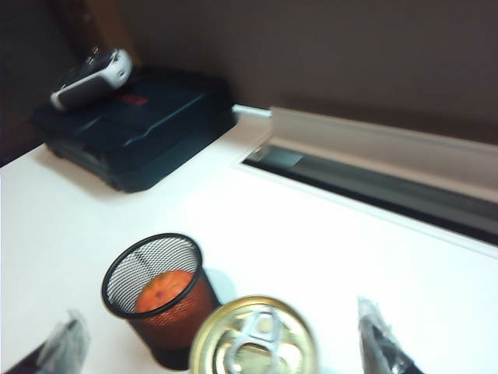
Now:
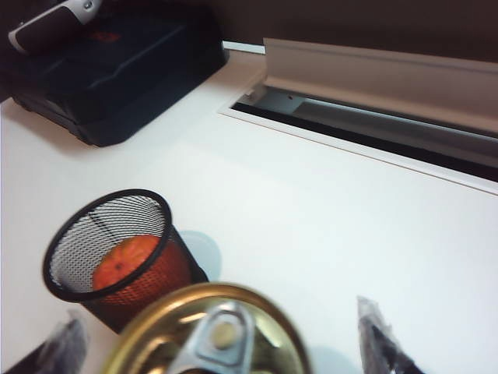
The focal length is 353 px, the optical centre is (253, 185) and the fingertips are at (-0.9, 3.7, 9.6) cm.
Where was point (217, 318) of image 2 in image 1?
[259, 316]
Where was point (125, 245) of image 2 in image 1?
[162, 278]
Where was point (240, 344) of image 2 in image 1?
[275, 330]
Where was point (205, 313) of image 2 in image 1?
[252, 313]
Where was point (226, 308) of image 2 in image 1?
[264, 310]
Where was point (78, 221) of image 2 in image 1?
[125, 258]
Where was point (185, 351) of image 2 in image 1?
[242, 333]
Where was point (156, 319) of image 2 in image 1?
[223, 315]
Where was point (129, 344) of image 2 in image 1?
[208, 329]
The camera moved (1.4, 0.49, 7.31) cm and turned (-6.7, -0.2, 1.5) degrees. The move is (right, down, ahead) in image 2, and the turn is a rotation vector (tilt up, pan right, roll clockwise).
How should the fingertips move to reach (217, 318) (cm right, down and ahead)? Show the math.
Match in image 1: (259, 316)
Lens distortion: small
Corrected for the turn = (259, 316) rotated by (6.7, 0.2, -1.5) degrees = (263, 271)
Disparity in y = 271 - 318 = -47 px
Pixels from centre = 271 - 185 = 86 px
Depth = (focal length * move down - pixels from centre * move ahead) / disparity = (353 * 0.49 - 86 * 7.31) / (-47) = (172.97 - 628.66) / (-47) = -455.69 / (-47) = 9.7 cm
Right of the camera = (x - centre x) * depth / focal length = (217 - 253) * 9.7 / 353 = -1.0 cm
Down from the camera = (y - centre y) * depth / focal length = (318 - 185) * 9.7 / 353 = 3.7 cm
Offset = (right, down, depth) - fingertips = (-1.0, 3.7, 9.7) - (-0.9, 3.7, 9.6) = (-0.1, 0.0, 0.1) cm
Is that point where the fingertips would close? yes
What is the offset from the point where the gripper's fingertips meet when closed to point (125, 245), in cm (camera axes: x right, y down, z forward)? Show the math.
Match in image 1: (162, 278)
Lens distortion: small
Corrected for the turn = (162, 278) rotated by (6.7, 0.2, -1.5) degrees = (167, 237)
Disparity in x = 167 - 125 = 42 px
Pixels from centre = 167 - 253 = -86 px
Depth = (focal length * move right - pixels from centre * move ahead) / disparity = (353 * 1.4 - (-86) * 7.31) / 42 = (494.2 - (-628.66)) / 42 = 1122.86 / 42 = 26.7 cm
Right of the camera = (x - centre x) * depth / focal length = (125 - 253) * 26.7 / 353 = -9.7 cm
Down from the camera = (y - centre y) * depth / focal length = (245 - 185) * 26.7 / 353 = 4.5 cm
Offset = (right, down, depth) - fingertips = (-9.7, 4.5, 26.7) - (-0.9, 3.7, 9.6) = (-8.8, 0.8, 17.1) cm
Is that point where the fingertips would close? no
